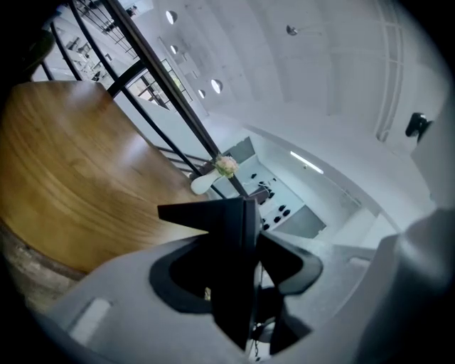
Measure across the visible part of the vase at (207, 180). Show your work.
Real span ≈ 23.5 cm
Endpoints: (193, 190), (219, 173)
Span in the image = √((219 - 193)² + (190 - 173)²) = 31 px
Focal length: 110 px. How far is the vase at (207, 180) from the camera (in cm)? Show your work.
Depth = focal length × real span / span in the image = 110 × 23.5 / 31 = 83.4 cm
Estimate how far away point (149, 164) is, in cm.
47.5
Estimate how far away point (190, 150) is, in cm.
244.7
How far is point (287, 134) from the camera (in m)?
2.045
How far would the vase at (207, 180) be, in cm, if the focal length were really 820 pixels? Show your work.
Depth = focal length × real span / span in the image = 820 × 23.5 / 31 = 621.6 cm
